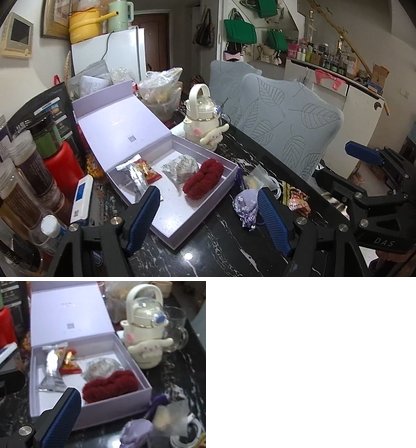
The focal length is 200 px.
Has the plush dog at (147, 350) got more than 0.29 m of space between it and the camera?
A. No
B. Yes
B
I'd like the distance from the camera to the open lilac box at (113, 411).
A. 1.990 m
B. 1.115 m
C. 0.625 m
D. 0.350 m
D
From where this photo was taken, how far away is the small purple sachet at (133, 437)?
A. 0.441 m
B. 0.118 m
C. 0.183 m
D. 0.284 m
D
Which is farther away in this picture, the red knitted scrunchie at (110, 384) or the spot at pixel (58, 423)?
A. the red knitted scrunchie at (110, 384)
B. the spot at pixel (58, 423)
A
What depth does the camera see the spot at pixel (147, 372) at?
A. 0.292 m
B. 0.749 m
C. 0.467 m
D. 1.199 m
C
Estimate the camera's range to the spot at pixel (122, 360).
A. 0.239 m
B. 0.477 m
B
